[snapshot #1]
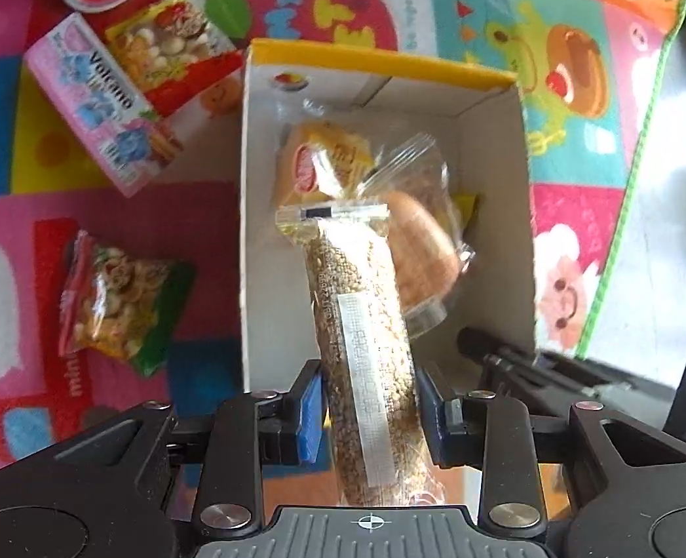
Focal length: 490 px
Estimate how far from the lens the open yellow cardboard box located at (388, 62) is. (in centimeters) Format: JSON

{"result_cm": 24.6}

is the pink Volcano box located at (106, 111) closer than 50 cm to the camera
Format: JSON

{"result": true}

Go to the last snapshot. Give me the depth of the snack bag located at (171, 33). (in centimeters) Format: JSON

{"result_cm": 26.5}

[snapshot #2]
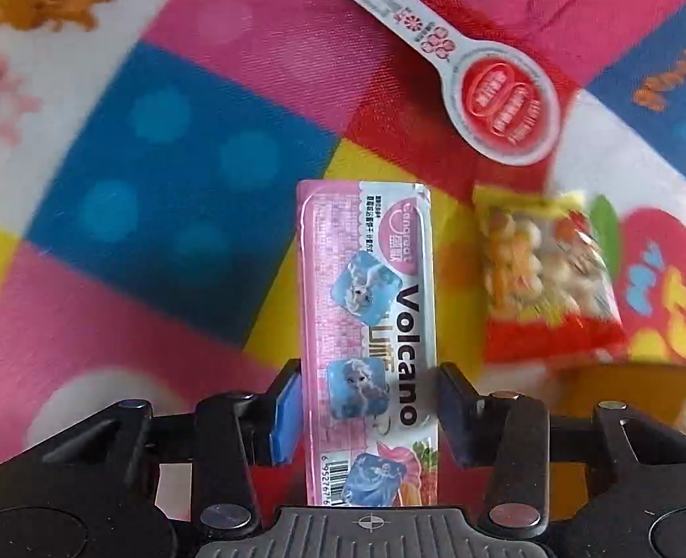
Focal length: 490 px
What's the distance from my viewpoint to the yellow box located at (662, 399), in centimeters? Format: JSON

{"result_cm": 15.9}

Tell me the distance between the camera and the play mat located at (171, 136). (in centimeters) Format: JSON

{"result_cm": 18.2}

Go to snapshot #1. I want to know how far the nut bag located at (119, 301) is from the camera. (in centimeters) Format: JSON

{"result_cm": 26.0}

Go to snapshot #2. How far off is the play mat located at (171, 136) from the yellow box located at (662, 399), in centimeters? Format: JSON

{"result_cm": 22.5}

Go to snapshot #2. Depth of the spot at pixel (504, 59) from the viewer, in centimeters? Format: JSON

{"result_cm": 20.5}

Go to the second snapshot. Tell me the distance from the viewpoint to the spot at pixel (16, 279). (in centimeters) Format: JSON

{"result_cm": 16.3}

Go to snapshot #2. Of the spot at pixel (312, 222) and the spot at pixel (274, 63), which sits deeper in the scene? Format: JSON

{"result": "spot at pixel (274, 63)"}

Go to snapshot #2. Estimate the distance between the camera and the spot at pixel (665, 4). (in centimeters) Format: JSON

{"result_cm": 16.4}

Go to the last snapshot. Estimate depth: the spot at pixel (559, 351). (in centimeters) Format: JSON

{"result_cm": 20.0}

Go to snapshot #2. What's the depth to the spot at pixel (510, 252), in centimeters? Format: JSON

{"result_cm": 20.1}

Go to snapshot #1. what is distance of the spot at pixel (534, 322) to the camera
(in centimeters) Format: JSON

{"result_cm": 25.9}

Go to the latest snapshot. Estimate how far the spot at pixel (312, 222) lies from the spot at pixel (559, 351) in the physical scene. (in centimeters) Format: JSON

{"result_cm": 13.2}

